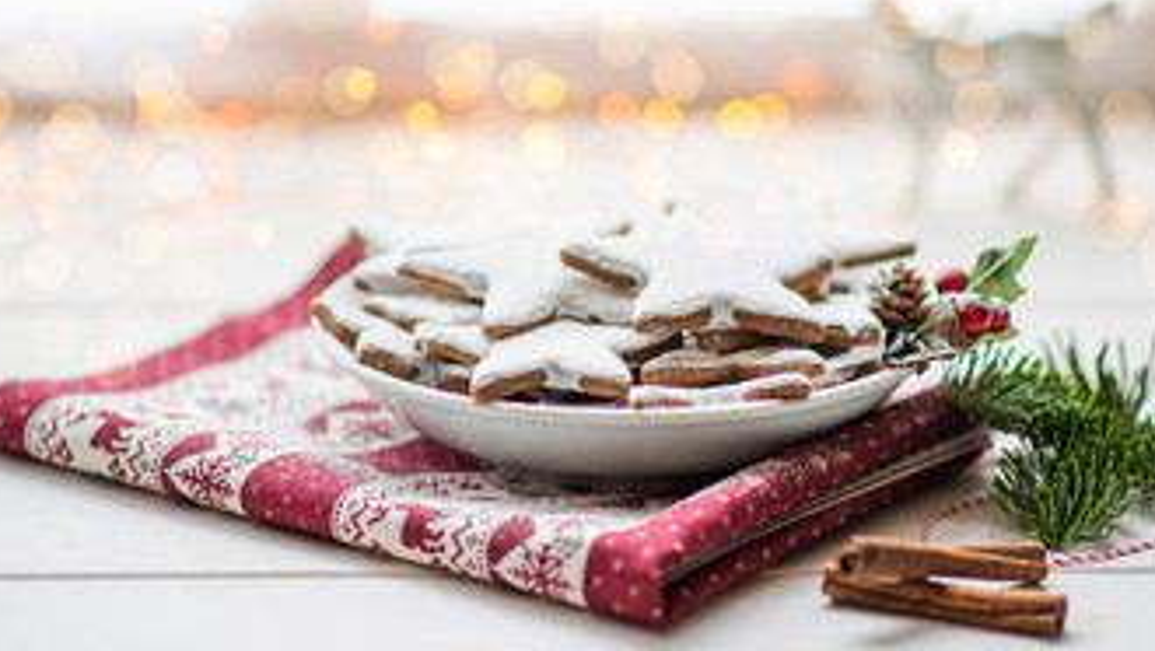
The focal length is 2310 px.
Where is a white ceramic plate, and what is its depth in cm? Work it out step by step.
Location: (614, 428)
Edges: (320, 344), (873, 407)
Span in pixels = √((873 - 320)² + (407 - 344)²) = 557 px
Actual span ≈ 18.5 cm
Distance = focal length · actual span / span in pixels = 2310 · 18.5 / 557 = 76.7 cm
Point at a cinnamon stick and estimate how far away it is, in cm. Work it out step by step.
Location: (953, 603)
Edges: (824, 586), (1062, 617)
Span in pixels = √((1062 - 824)² + (617 - 586)²) = 240 px
Actual span ≈ 7.4 cm
Distance = focal length · actual span / span in pixels = 2310 · 7.4 / 240 = 71.2 cm
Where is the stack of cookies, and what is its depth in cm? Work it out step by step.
Location: (607, 313)
Edges: (313, 306), (880, 327)
Span in pixels = √((880 - 313)² + (327 - 306)²) = 567 px
Actual span ≈ 19.4 cm
Distance = focal length · actual span / span in pixels = 2310 · 19.4 / 567 = 79.0 cm
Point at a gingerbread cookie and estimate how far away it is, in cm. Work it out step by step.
Location: (708, 281)
Edges: (565, 260), (817, 288)
Span in pixels = √((817 - 565)² + (288 - 260)²) = 254 px
Actual span ≈ 8.7 cm
Distance = focal length · actual span / span in pixels = 2310 · 8.7 / 254 = 79.1 cm
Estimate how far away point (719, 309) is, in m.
0.78
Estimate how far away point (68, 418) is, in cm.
84.4
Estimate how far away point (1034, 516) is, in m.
0.78
